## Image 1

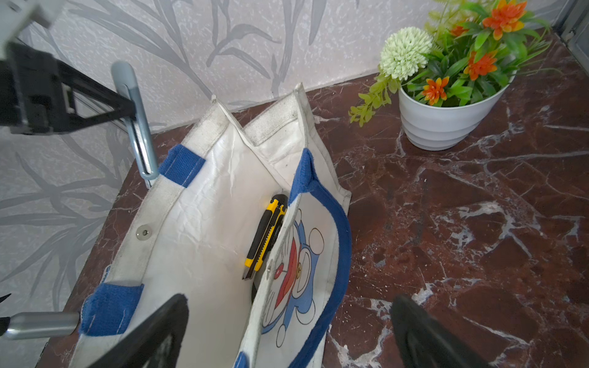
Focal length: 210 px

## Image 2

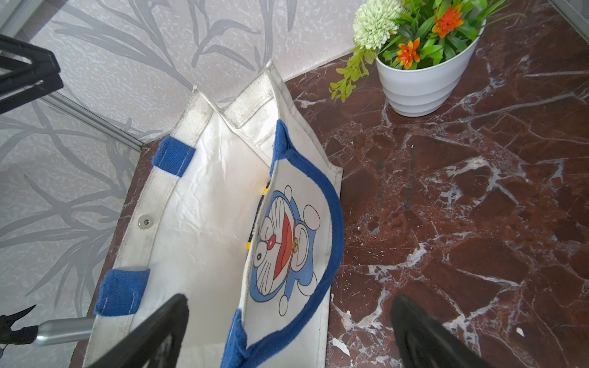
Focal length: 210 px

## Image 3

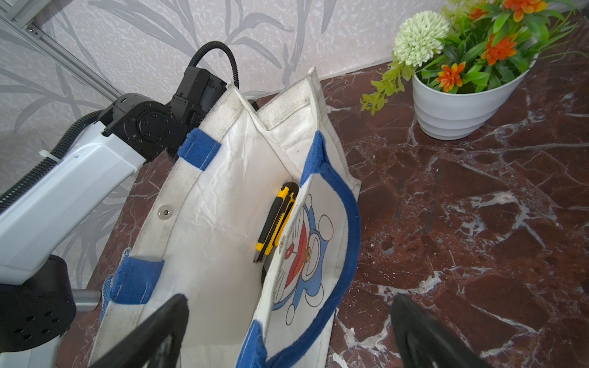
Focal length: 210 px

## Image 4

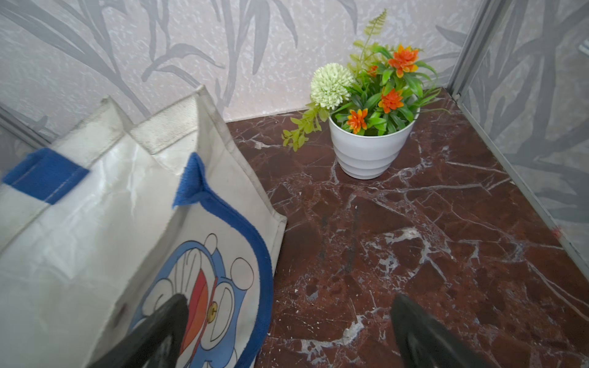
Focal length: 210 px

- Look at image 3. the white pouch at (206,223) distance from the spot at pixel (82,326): 56.5 centimeters
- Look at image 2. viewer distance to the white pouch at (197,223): 28.6 centimeters
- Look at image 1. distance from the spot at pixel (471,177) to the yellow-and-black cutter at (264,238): 34.9 centimeters
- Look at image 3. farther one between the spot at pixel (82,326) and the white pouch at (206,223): the spot at pixel (82,326)
